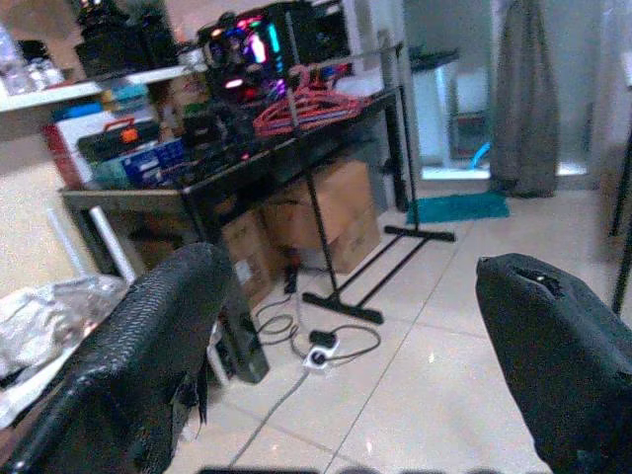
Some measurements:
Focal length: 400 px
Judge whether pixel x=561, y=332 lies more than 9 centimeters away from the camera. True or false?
false
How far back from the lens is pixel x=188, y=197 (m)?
~1.025 meters
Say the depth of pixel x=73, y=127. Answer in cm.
~127.1 centimeters
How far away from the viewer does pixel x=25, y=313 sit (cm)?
~115.1 centimeters
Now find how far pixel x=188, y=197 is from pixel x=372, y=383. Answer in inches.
~29.3 inches
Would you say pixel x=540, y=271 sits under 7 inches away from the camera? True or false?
true
